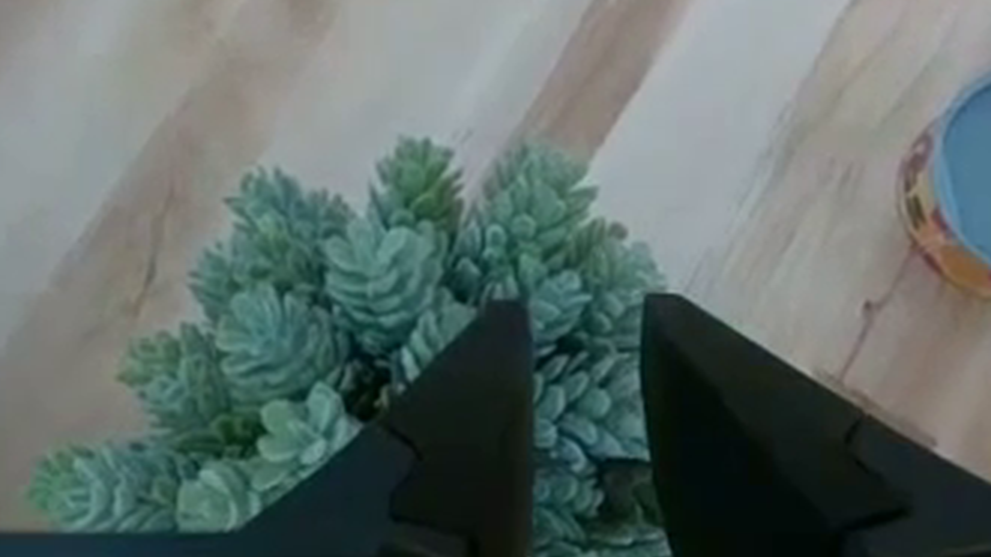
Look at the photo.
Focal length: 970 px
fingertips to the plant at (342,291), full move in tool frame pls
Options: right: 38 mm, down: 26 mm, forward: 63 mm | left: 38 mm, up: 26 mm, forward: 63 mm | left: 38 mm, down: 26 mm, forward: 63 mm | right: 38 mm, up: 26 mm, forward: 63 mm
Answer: left: 38 mm, down: 26 mm, forward: 63 mm
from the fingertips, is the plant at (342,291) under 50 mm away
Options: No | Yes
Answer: No
